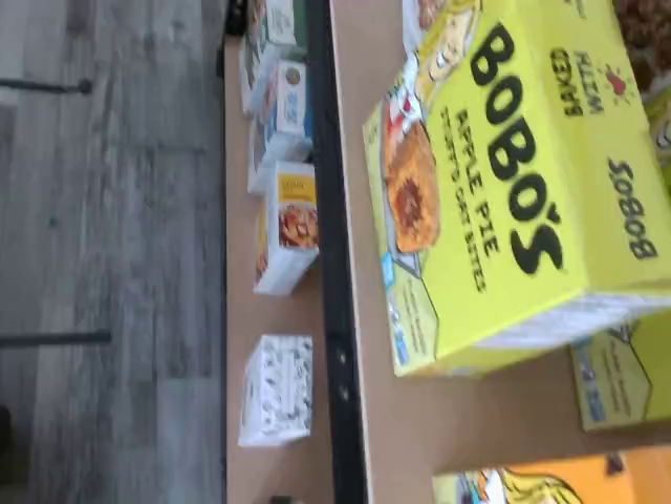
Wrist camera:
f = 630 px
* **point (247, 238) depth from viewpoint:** 41 inches
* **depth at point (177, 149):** 45 inches
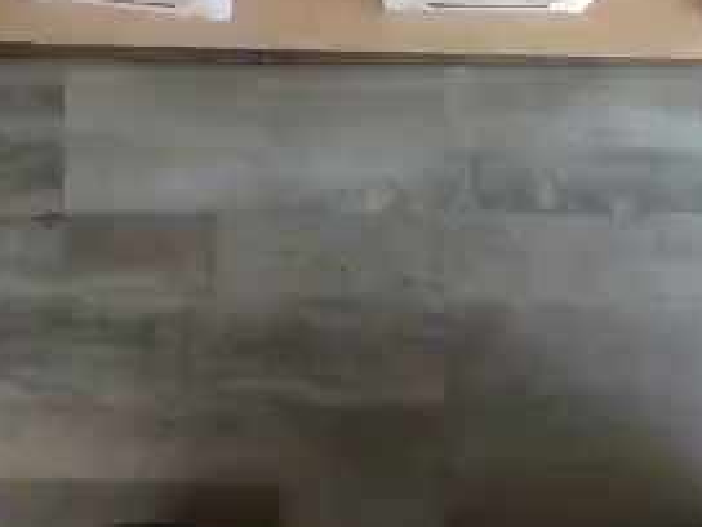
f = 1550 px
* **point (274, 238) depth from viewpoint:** 39 inches
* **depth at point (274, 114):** 39 inches
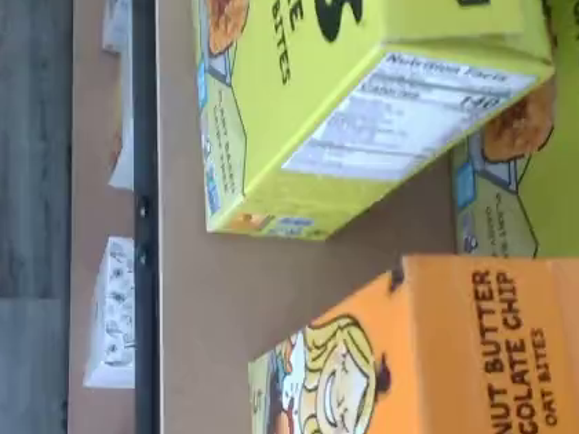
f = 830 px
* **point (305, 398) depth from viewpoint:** 9 inches
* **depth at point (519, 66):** 8 inches
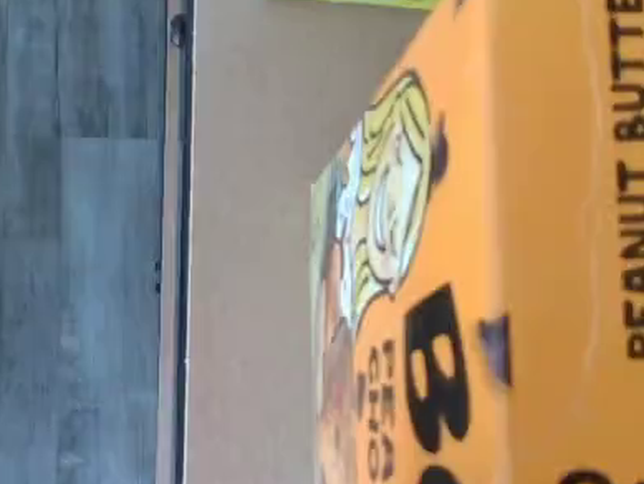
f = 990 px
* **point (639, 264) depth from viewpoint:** 5 inches
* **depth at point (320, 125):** 11 inches
